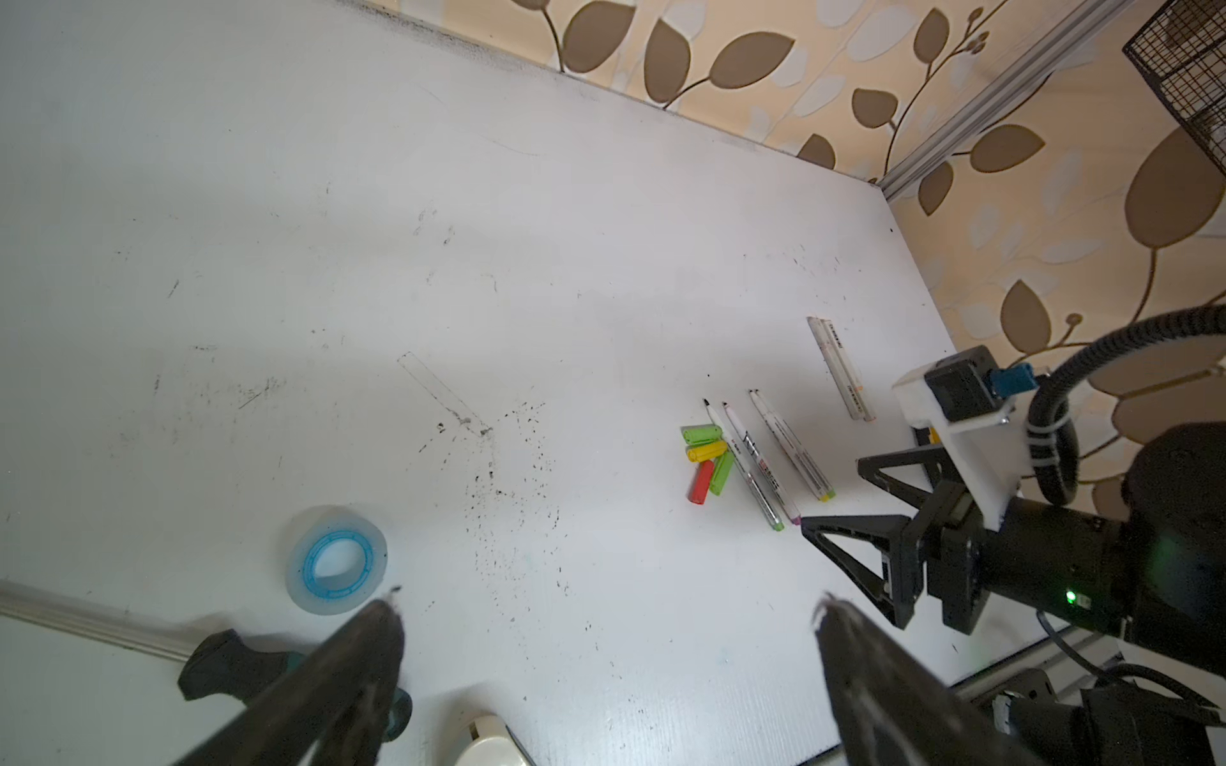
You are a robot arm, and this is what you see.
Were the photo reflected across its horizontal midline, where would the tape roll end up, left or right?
left
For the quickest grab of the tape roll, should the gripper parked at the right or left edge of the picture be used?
left
